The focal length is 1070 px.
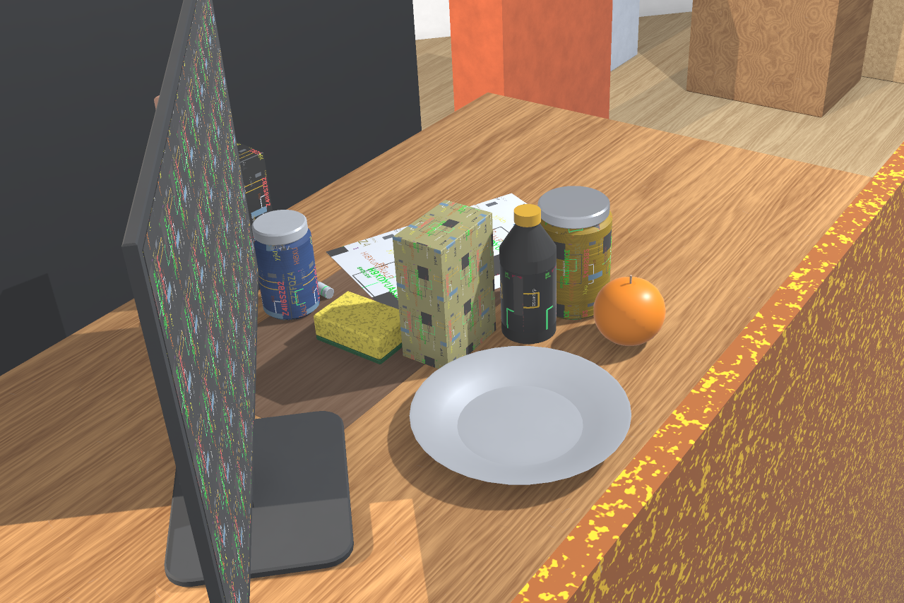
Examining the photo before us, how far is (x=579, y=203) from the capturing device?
4.021 feet

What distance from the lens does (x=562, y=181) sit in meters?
1.584

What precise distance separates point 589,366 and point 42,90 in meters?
0.778

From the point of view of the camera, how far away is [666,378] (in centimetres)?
116.7

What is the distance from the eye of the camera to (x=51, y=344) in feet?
4.871

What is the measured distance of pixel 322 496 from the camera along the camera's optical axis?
3.346 ft

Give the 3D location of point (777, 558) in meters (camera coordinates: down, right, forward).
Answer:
(0.190, 0.241, 0.790)

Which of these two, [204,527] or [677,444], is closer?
[677,444]

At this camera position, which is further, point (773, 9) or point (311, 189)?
point (773, 9)

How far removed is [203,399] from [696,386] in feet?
1.069

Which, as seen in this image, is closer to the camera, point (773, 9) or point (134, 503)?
point (134, 503)

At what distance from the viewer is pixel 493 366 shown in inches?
46.32

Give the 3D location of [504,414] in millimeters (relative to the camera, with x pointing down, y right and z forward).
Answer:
(119, 55, 1121)

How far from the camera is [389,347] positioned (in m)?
1.217

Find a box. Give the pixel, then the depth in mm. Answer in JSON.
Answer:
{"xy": [445, 283], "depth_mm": 1135}

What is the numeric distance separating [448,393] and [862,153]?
9.077 ft

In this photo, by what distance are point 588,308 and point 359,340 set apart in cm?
27.3

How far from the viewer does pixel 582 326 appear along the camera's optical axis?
125.9 centimetres
